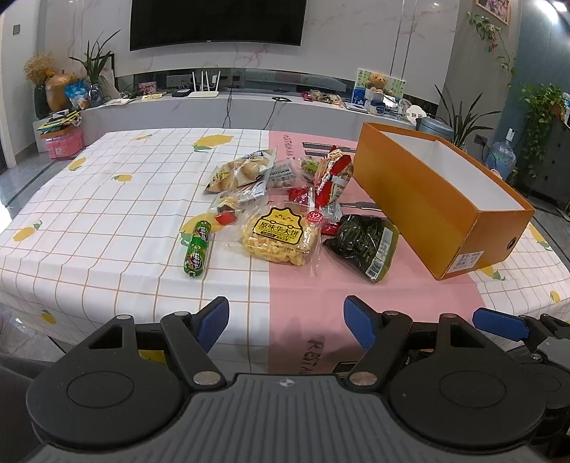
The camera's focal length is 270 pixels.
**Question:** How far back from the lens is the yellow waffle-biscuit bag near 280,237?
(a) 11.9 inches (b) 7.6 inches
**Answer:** (a)

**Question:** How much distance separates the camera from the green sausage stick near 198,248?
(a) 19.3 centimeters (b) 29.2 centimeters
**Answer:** (b)

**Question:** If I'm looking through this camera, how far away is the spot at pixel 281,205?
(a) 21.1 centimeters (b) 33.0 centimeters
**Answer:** (b)

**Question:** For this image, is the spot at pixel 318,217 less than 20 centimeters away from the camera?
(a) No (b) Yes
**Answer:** (a)

